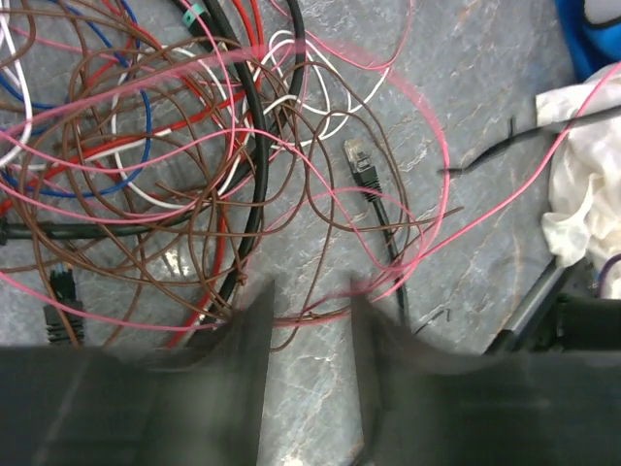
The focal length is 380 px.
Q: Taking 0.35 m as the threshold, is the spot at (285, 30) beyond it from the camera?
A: No.
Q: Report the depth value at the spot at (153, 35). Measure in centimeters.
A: Around 18.9 cm.
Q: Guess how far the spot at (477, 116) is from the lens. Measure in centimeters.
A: Around 35.7 cm.
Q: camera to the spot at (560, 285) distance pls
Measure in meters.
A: Around 0.408 m.
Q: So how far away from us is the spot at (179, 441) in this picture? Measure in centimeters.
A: Around 5.6 cm.
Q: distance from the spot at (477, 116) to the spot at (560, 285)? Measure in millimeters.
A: Around 208 mm.
